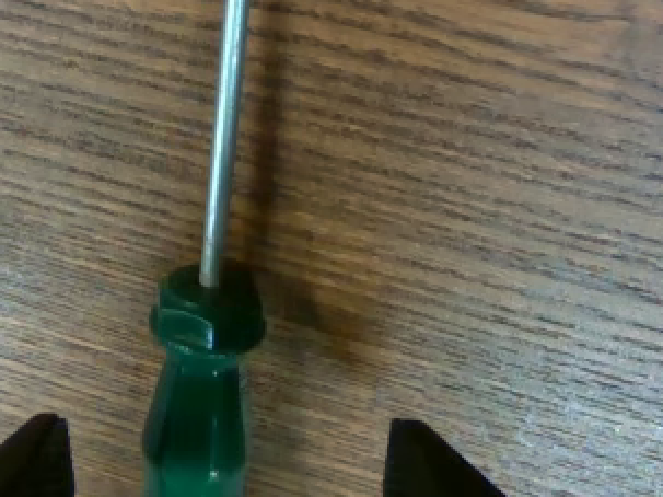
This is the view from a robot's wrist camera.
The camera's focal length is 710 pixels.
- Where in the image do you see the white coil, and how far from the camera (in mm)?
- Not found
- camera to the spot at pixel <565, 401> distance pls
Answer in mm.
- 111 millimetres
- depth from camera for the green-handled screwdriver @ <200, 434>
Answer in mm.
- 100 millimetres
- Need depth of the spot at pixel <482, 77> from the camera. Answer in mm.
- 91 millimetres
